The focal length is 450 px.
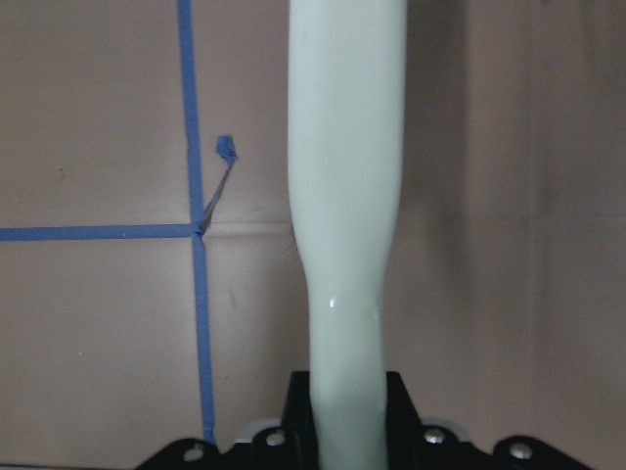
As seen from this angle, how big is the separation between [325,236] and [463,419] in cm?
25.9

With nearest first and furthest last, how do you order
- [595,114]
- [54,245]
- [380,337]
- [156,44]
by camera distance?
1. [380,337]
2. [595,114]
3. [156,44]
4. [54,245]

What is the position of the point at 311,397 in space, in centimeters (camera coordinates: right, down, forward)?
(-0.1, 4.8, 13.7)

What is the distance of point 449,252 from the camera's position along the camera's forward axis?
0.323 metres

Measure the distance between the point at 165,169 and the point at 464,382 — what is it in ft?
0.883

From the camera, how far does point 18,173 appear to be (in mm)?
345

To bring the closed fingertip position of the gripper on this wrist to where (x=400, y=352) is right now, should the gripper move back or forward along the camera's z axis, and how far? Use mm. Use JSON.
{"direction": "forward", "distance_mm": 174}

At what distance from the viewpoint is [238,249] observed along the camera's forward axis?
13.25 inches

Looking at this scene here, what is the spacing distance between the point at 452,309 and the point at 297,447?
240mm

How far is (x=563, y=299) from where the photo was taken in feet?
1.049

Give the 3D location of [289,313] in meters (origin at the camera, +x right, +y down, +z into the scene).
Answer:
(-0.020, 0.057, 0.339)

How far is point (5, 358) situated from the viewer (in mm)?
361

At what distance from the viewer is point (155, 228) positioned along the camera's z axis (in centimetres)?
34.0

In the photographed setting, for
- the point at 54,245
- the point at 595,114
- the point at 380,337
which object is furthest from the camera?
the point at 54,245

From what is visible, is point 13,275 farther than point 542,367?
Yes

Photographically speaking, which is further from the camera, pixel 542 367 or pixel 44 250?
pixel 44 250

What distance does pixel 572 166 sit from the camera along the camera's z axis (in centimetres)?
31.1

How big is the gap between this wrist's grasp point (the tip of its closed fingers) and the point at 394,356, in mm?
183

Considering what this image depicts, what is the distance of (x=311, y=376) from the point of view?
138 mm

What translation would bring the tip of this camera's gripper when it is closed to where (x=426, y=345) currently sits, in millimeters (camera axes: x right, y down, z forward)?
(69, 22, 171)

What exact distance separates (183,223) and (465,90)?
222 millimetres

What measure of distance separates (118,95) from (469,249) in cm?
27.7

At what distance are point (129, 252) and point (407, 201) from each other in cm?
21.0

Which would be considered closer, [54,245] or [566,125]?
[566,125]

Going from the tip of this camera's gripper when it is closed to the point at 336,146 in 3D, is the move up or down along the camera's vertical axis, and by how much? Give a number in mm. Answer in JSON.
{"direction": "up", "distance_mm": 85}

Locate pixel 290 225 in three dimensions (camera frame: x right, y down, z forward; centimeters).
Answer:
(-1.8, -0.8, 33.2)

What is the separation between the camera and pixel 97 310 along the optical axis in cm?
35.1
